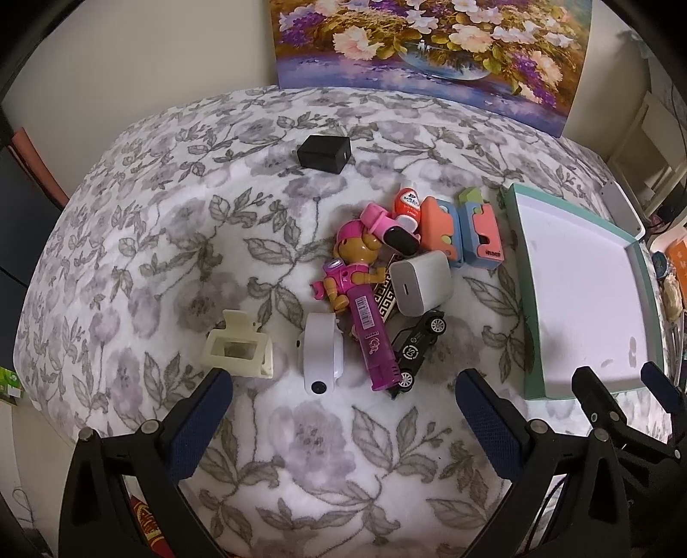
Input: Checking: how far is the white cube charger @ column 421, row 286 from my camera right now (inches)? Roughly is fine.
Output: 7 inches.
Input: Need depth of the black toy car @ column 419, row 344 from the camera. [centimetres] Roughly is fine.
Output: 17 centimetres.
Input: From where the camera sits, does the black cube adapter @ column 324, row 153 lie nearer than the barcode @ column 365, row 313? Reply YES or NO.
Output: NO.
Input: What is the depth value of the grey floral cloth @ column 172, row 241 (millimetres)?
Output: 255 millimetres.
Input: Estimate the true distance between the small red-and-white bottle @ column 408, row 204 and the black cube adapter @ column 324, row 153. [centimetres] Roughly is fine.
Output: 11 centimetres.
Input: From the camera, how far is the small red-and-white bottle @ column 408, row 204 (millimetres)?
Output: 224 millimetres.
